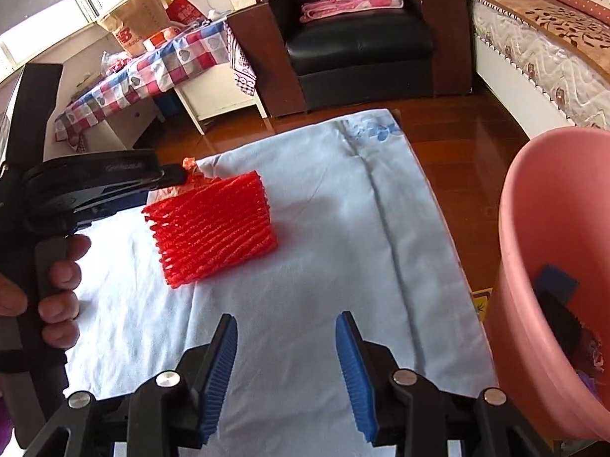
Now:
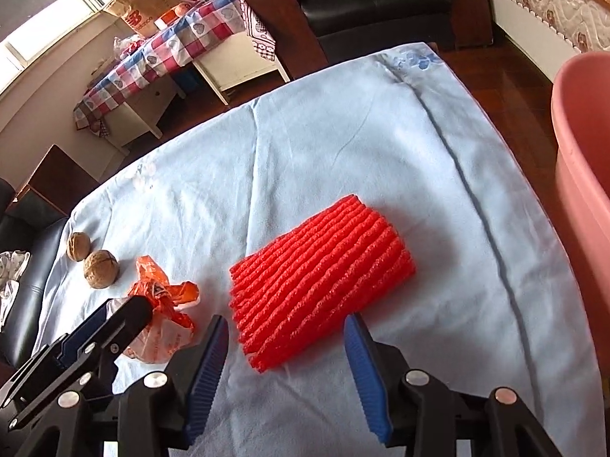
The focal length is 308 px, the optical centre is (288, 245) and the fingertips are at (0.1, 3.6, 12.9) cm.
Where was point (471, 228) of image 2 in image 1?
[396, 318]
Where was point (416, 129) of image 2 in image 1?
[361, 208]
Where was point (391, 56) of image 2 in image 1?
[352, 124]
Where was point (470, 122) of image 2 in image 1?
[415, 205]
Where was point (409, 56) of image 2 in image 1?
[369, 125]
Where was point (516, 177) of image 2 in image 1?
[451, 269]
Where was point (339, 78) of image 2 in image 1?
[297, 145]
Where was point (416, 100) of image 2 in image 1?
[366, 177]
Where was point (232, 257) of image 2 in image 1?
[177, 317]
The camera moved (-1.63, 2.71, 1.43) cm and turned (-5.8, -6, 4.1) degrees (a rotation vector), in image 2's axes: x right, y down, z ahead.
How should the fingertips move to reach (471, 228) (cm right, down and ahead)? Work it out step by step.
Match in image 1: (396, 318)
Lens distortion: too large to triangulate
Estimated depth: about 13.3 cm
Right of the camera: about 9.1 cm
Down from the camera: about -0.9 cm
From the fingertips = (right, down, depth) - fingertips = (9.1, -0.9, 13.3) - (0.1, 3.6, 12.9) = (9.0, -4.5, 0.4) cm
Between the fingers? no
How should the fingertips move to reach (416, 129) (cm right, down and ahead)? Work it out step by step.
Match in image 1: (361, 208)
Lens distortion: too large to triangulate
Estimated depth: about 17.7 cm
Right of the camera: about 8.3 cm
Down from the camera: about -7.5 cm
From the fingertips = (right, down, depth) - fingertips = (8.3, -7.5, 17.7) - (0.1, 3.6, 12.9) = (8.2, -11.1, 4.8) cm
Between the fingers? no
